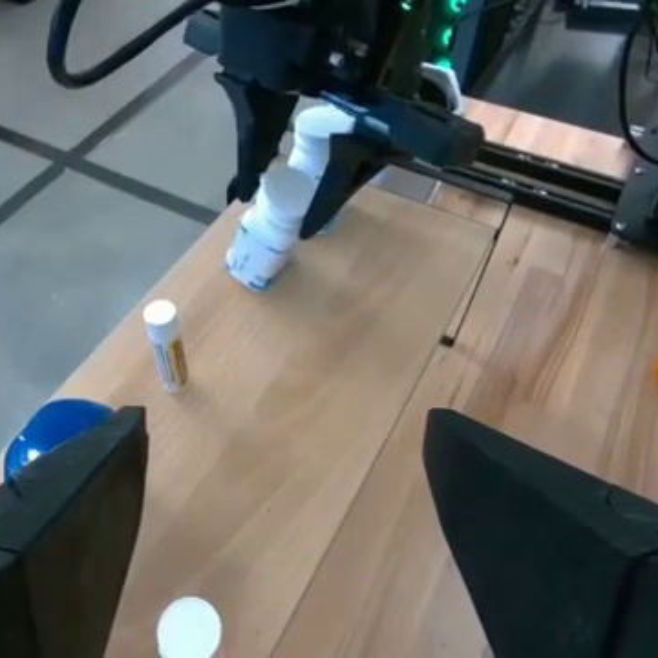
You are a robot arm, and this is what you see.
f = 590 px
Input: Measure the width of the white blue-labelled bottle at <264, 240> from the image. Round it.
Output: 0.04 m
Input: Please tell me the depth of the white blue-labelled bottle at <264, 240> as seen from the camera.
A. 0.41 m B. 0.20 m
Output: A. 0.41 m
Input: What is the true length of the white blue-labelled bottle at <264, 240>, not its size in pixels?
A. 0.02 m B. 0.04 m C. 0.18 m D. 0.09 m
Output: D. 0.09 m
